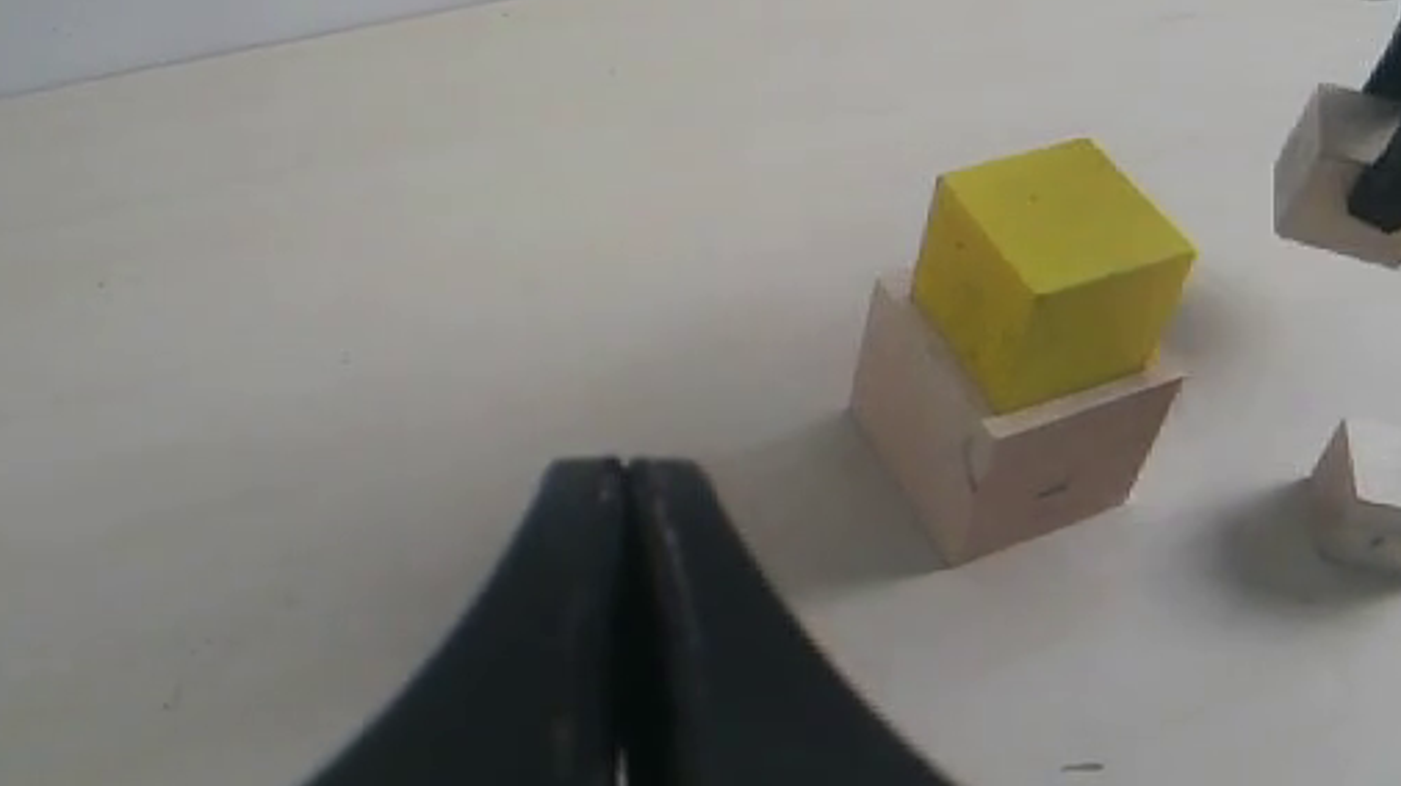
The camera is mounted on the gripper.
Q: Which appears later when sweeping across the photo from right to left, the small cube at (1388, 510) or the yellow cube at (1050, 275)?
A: The yellow cube
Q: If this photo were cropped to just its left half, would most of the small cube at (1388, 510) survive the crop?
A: No
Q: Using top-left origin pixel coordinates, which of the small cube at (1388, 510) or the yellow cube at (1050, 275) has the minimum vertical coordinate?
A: The yellow cube
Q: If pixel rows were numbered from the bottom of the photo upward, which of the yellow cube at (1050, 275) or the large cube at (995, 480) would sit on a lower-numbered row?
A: The large cube
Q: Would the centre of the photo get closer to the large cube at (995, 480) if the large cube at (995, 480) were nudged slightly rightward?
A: No
